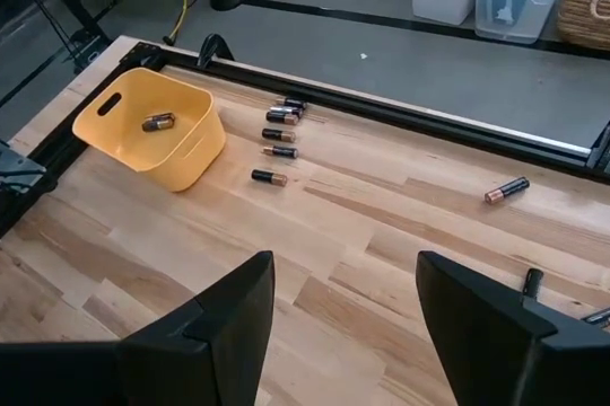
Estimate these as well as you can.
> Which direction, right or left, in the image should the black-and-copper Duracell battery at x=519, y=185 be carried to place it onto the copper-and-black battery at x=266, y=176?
left
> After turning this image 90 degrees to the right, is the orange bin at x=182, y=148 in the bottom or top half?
top
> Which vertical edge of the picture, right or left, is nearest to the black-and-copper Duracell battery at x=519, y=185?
right
